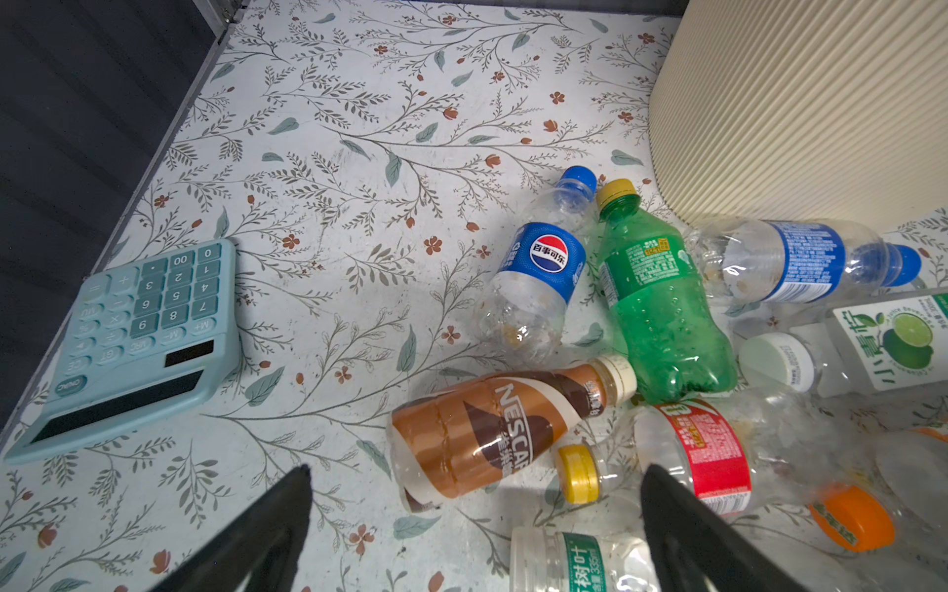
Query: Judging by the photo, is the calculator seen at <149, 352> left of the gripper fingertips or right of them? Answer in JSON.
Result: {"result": "left"}
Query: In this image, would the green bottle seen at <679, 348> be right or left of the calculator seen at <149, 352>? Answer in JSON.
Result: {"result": "right"}
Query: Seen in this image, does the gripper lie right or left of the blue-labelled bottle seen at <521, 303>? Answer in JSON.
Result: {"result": "left"}
